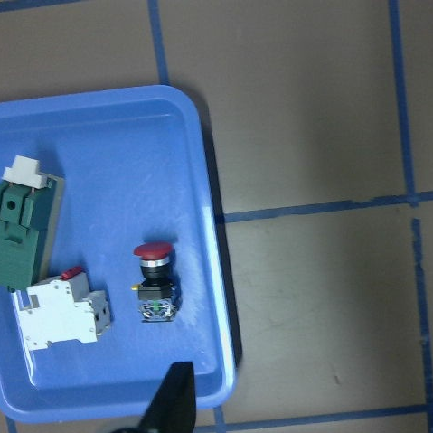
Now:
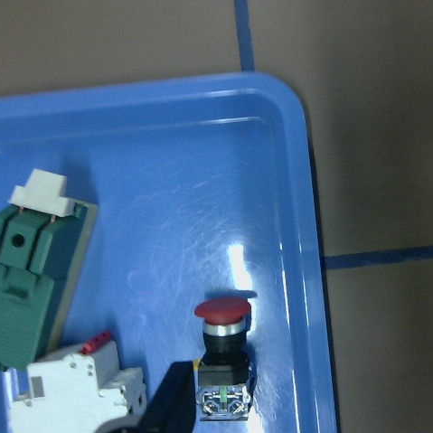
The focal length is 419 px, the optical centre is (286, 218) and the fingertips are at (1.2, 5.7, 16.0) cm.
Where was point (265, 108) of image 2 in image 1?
[173, 109]
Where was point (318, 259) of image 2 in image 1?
[212, 217]
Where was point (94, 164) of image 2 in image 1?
[59, 148]
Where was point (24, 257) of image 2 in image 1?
[17, 216]
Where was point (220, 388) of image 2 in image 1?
[153, 301]
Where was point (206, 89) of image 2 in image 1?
[130, 97]
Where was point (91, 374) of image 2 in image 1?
[68, 292]
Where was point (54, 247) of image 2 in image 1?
[36, 209]
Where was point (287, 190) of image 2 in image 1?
[190, 168]
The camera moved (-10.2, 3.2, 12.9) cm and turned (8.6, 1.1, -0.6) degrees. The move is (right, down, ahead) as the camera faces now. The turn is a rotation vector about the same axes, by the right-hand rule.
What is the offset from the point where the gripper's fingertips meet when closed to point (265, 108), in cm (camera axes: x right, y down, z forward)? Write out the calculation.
In image 1: (173, 109)
Lens distortion: small
Without the rotation = (173, 109) rotated by (-8.6, -1.1, 0.6) degrees = (168, 173)
Shift in x = 168 - 265 = -97 px
Pixels from centre = 168 - 286 = -118 px
Depth = (focal length * move right - pixels from centre * move ahead) / shift = (419 * (-10.2) - (-118) * 12.9) / (-97) = (-4273.8 - (-1522.2)) / (-97) = -2751.6 / (-97) = 28.4 cm
Right of the camera = (x - centre x) * depth / focal length = (265 - 286) * 28.4 / 419 = -1.4 cm
Down from the camera = (y - centre y) * depth / focal length = (108 - 218) * 28.4 / 419 = -7.5 cm
From the fingertips = (right, down, depth) - fingertips = (-1.4, -7.5, 28.4) - (1.2, 5.7, 16.0) = (-2.6, -13.2, 12.4) cm
Between the fingers? no
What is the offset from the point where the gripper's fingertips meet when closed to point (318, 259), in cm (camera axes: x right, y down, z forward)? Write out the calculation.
In image 1: (212, 217)
Lens distortion: small
Without the rotation = (212, 217) rotated by (-8.6, -1.1, 0.6) degrees = (202, 280)
Shift in x = 202 - 318 = -116 px
Pixels from centre = 202 - 286 = -84 px
Depth = (focal length * move right - pixels from centre * move ahead) / shift = (419 * (-10.2) - (-84) * 12.9) / (-116) = (-4273.8 - (-1083.6)) / (-116) = -3190.2 / (-116) = 27.5 cm
Right of the camera = (x - centre x) * depth / focal length = (318 - 286) * 27.5 / 419 = 2.1 cm
Down from the camera = (y - centre y) * depth / focal length = (259 - 218) * 27.5 / 419 = 2.7 cm
From the fingertips = (right, down, depth) - fingertips = (2.1, 2.7, 27.5) - (1.2, 5.7, 16.0) = (0.9, -3.0, 11.5) cm
Between the fingers? no
